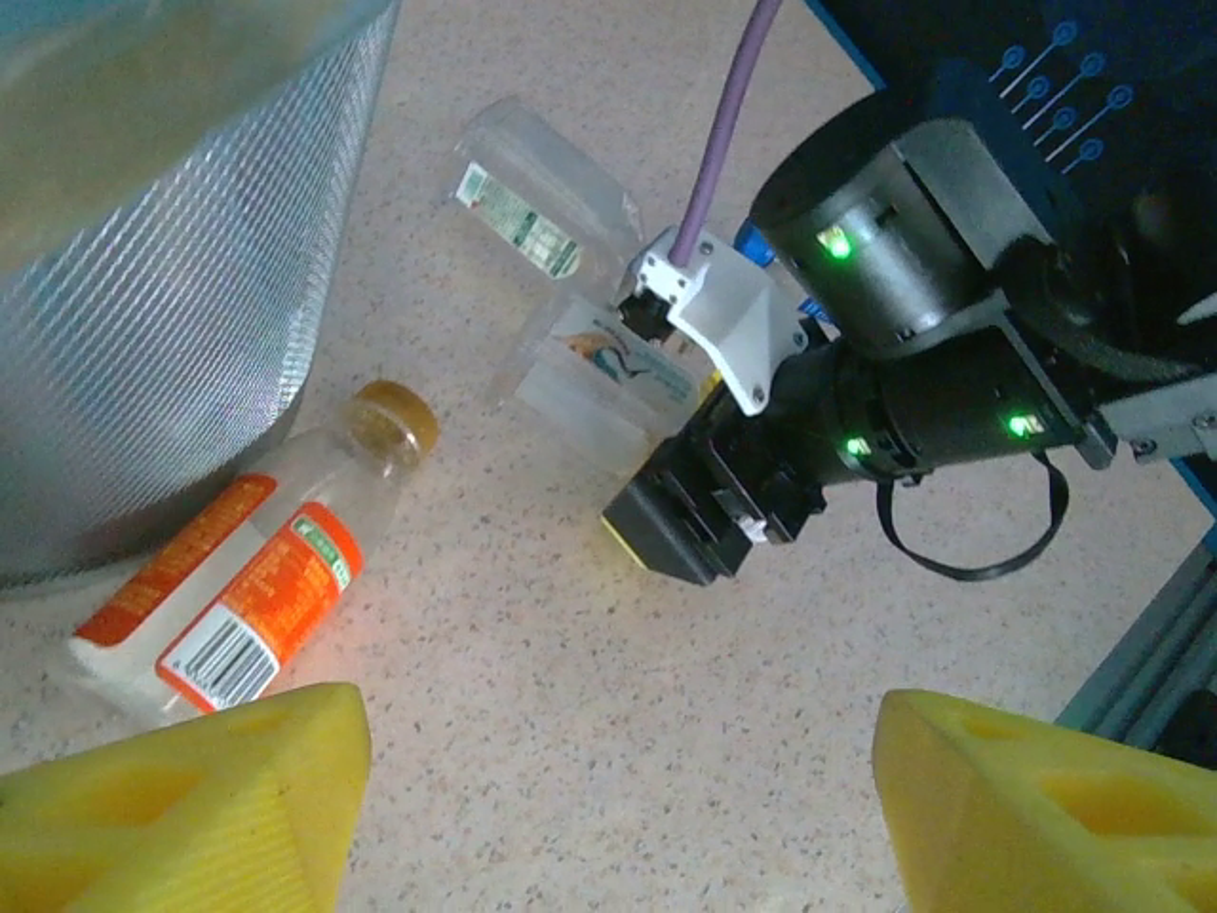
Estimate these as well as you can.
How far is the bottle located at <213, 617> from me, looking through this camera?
~23.0 cm

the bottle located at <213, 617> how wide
~5.5 cm

